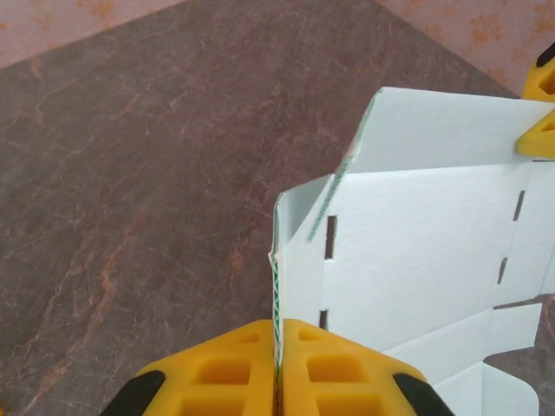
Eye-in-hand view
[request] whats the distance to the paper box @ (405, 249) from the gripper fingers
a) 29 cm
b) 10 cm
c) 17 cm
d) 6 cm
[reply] b
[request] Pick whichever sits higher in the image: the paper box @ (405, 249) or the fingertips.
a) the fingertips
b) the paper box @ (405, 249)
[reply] b
